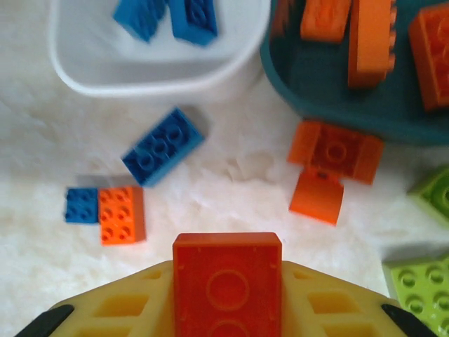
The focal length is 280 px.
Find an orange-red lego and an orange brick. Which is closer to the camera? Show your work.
Orange-red lego: at (228, 283), depth ≈ 8.1 cm
Orange brick: at (121, 205), depth ≈ 22.8 cm
Compare the depths: 8.1 < 22.8
Closer to the camera: orange-red lego
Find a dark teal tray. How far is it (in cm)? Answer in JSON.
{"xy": [307, 71], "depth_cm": 21.8}
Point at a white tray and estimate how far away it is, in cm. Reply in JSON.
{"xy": [97, 59], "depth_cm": 24.0}
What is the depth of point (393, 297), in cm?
18.6
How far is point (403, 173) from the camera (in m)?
0.20
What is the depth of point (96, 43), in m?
0.24
